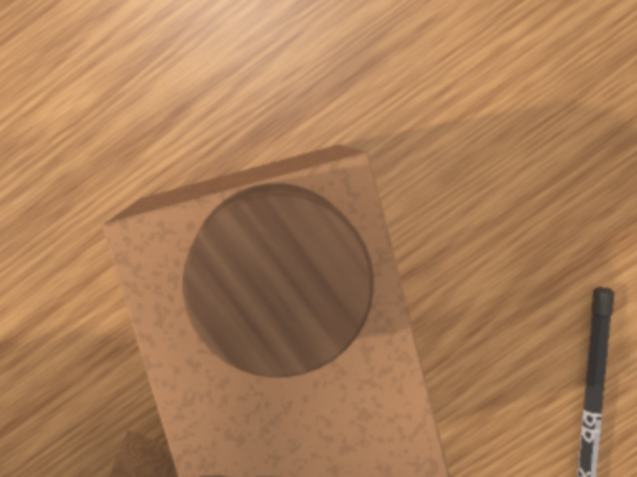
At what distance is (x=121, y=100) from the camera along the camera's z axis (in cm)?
24.5

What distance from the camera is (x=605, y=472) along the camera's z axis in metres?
0.291

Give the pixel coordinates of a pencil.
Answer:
(592, 409)

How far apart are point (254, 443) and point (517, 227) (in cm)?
13.6

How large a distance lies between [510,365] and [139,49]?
193 millimetres

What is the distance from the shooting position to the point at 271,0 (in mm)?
245

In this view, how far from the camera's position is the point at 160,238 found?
18.8 centimetres

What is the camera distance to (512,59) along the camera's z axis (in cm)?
25.8

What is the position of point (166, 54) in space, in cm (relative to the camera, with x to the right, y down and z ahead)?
(-5.7, -7.0, 24.4)

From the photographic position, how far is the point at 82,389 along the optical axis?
26.4cm

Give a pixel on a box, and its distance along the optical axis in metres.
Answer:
(294, 424), 0.201 metres

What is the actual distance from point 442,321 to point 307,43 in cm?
12.2

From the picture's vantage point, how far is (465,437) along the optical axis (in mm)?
283

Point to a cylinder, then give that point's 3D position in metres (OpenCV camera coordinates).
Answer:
(277, 280), at (-0.011, 0.011, 0.170)

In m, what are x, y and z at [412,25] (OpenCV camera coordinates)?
(0.036, -0.081, 0.252)

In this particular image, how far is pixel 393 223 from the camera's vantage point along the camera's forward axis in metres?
0.264
